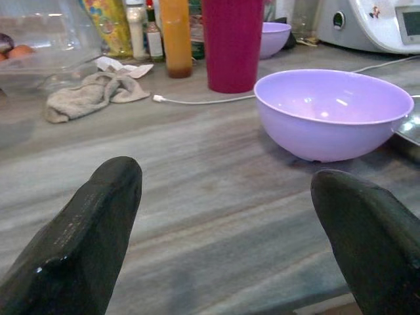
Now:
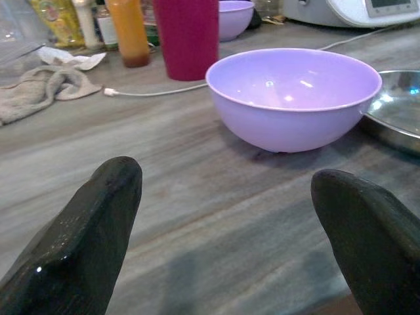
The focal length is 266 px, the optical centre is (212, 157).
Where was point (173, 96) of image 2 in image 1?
[215, 106]
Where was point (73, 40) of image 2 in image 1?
[123, 51]
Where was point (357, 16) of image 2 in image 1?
[391, 42]
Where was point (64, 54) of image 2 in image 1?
[116, 62]
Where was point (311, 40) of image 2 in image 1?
[344, 62]
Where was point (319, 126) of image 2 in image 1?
[354, 138]
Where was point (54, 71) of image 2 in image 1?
[111, 77]
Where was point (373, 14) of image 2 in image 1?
[407, 41]
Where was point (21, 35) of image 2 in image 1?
[79, 45]
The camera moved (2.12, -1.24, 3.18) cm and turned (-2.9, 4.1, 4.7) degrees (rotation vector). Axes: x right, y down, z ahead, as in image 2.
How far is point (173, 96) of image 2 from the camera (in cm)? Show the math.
Match in image 1: (215, 106)
Lens distortion: small
With the camera's turn undone = (215, 106) rotated by (2.9, -4.1, -4.7) degrees = (191, 92)
Disparity in x = 191 - 173 = 18 px
Pixels from centre = 191 - 212 = -21 px
Depth = (focal length · move right - pixels from centre · move ahead) / disparity = (266 · 2.12 - (-21) · 3.18) / 18 = (563.92 - (-66.78)) / 18 = 630.7 / 18 = 35.0 cm
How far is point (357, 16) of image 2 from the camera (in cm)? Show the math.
Match in image 1: (391, 42)
Lens distortion: small
With the camera's turn undone = (391, 42) rotated by (2.9, -4.1, -4.7) degrees = (358, 18)
Disparity in y = 18 - 16 = 2 px, too small to triangulate
Depth by eye ≈ 50.3 cm
